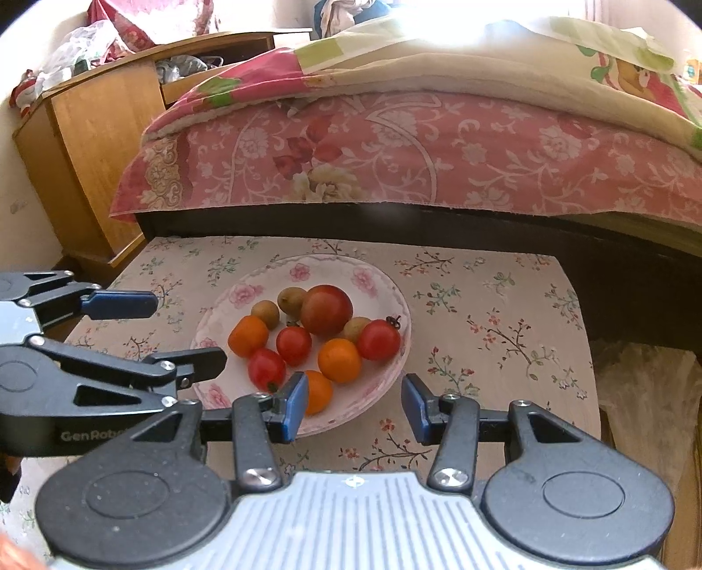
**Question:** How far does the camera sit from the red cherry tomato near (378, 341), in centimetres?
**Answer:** around 22.6 centimetres

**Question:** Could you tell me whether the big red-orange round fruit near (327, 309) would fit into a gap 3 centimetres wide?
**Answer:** nope

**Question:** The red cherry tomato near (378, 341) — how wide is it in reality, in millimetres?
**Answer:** around 31 millimetres

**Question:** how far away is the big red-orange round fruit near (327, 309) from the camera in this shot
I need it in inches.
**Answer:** around 10.0 inches

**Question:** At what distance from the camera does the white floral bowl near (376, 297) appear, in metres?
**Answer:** around 0.280 metres

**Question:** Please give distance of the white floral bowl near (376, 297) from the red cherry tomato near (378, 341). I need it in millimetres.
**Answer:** around 63 millimetres

